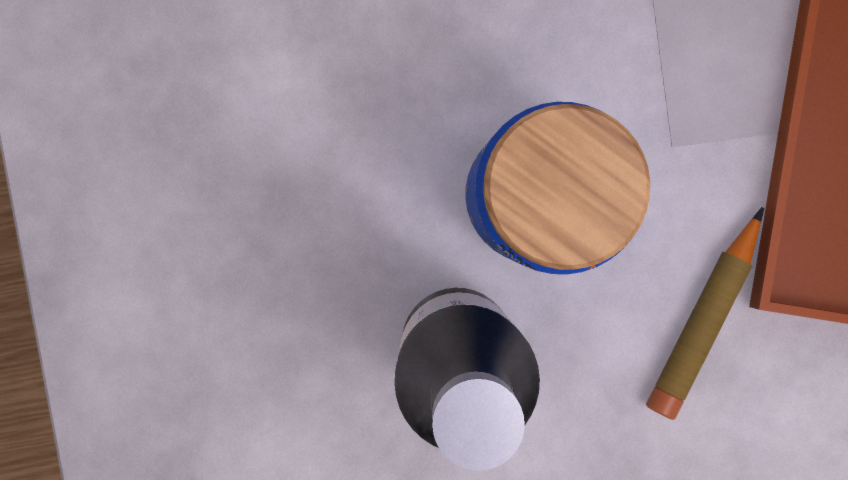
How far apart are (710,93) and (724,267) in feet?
0.31

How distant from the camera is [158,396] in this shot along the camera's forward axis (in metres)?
0.58

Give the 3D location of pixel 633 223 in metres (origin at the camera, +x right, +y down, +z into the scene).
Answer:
(0.086, -0.007, 0.440)

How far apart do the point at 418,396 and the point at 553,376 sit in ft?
0.60

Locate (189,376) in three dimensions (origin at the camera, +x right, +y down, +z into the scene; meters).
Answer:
(-0.127, 0.074, 0.582)

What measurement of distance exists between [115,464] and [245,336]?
99mm

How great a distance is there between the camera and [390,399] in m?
0.58

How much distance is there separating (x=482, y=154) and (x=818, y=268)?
0.23 meters

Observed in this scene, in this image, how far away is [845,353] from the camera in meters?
0.58

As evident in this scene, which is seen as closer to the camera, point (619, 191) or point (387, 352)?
point (619, 191)

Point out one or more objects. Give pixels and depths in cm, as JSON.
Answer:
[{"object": "marker", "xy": [705, 322], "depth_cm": 56.5}]

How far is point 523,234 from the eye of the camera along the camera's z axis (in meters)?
0.44

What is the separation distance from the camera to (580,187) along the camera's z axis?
43.9cm

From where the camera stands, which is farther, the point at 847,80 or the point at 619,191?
the point at 847,80

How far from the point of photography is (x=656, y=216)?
581mm

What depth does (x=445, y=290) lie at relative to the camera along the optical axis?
1.866 feet

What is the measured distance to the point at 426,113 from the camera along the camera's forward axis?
0.58 meters
